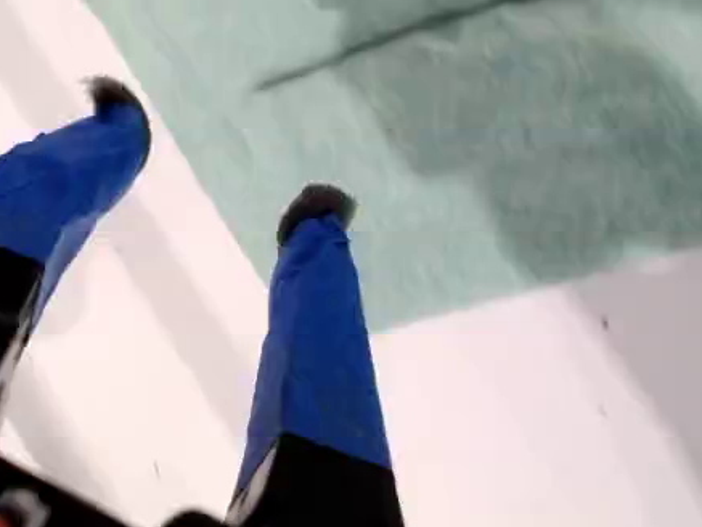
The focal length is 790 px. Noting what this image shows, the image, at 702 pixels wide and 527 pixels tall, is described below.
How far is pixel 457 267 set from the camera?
266 millimetres

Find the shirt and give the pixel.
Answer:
(498, 90)

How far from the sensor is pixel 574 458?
0.267m

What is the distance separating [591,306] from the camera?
0.245 metres

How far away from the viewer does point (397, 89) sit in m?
0.256

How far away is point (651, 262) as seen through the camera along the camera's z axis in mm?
233

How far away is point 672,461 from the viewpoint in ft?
0.817

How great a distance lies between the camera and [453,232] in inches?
10.32

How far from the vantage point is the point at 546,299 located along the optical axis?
0.253m
